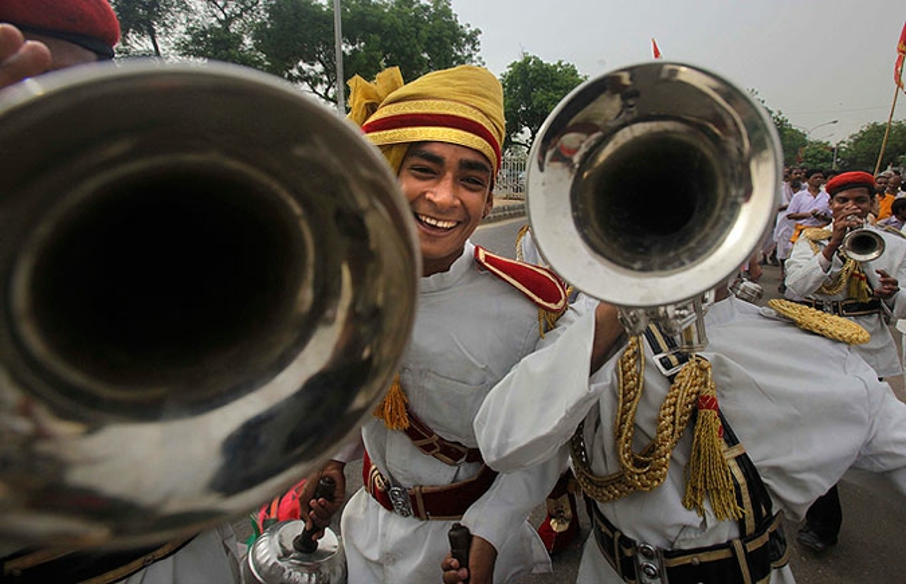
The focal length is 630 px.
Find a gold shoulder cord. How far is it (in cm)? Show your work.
Pixel: (665, 439)
Opposite edges: (619, 361), (718, 518)
Apparent span = sqrt((718 - 619)^2 + (518 - 361)^2) = 186 px
Physical span: about 25.4 cm
Depth = focal length * physical span / apparent span = 630 * 25.4 / 186 = 86.0 cm
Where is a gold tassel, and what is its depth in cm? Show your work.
Pixel: (709, 455)
Opposite edges: (702, 359), (718, 518)
Apparent span = sqrt((718 - 702)^2 + (518 - 359)^2) = 160 px
Physical span: about 22.0 cm
Depth = focal length * physical span / apparent span = 630 * 22.0 / 160 = 86.6 cm
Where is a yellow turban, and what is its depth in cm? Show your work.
Pixel: (431, 110)
Opposite edges: (350, 108), (502, 114)
Apparent span = sqrt((502 - 350)^2 + (114 - 108)^2) = 152 px
Physical span: about 24.2 cm
Depth = focal length * physical span / apparent span = 630 * 24.2 / 152 = 100.3 cm
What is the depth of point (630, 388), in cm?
85.8
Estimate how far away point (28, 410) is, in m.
0.562
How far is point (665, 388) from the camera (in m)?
0.885
